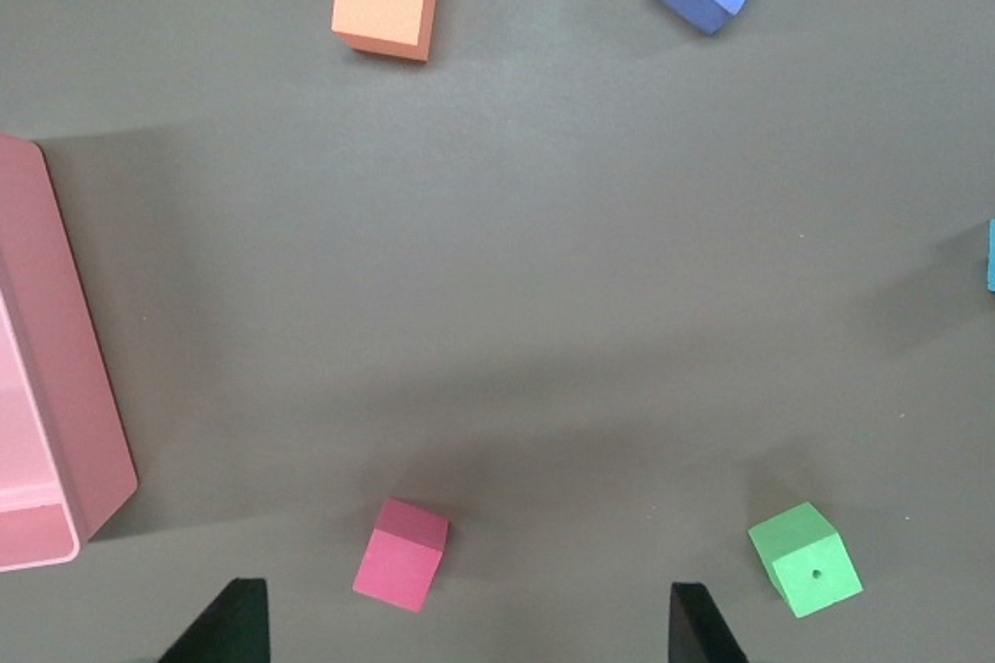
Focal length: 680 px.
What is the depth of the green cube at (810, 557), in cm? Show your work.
Actual span ≈ 6.4 cm
Edge pixels: (769, 577), (840, 543)
Span in pixels = √((840 − 769)² + (577 − 543)²) = 79 px
Distance = focal length × actual span ÷ span in pixels = 680 × 6.4 ÷ 79 = 55.1 cm
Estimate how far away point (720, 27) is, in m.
0.501
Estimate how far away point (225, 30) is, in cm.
51.8
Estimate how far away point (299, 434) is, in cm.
58.7
